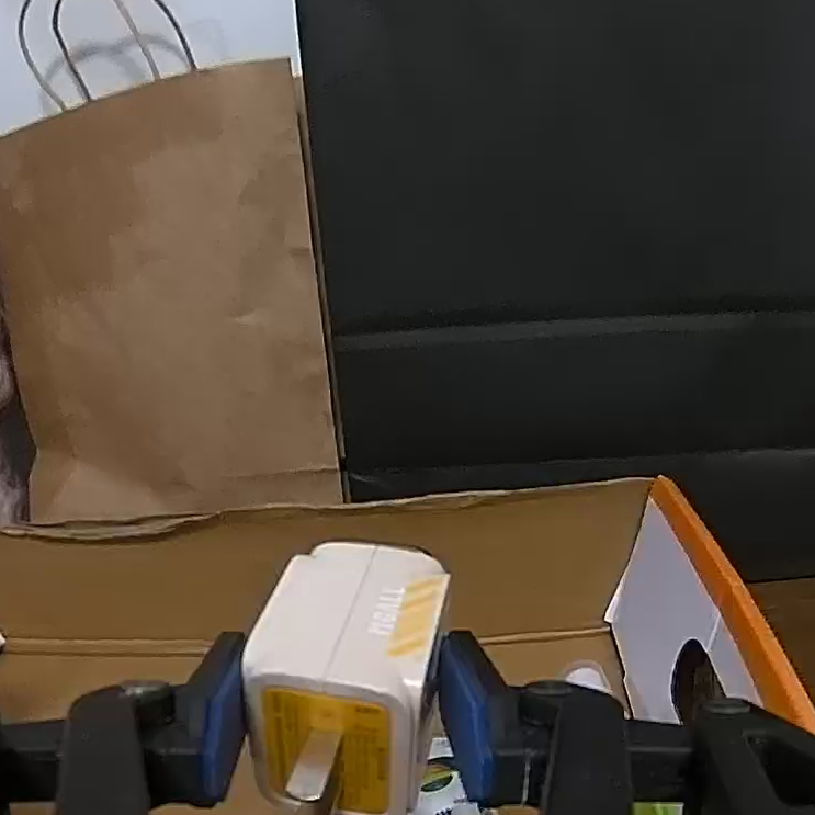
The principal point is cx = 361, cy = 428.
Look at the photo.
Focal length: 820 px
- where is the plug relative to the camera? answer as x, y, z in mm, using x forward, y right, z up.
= [124, 0, -36]
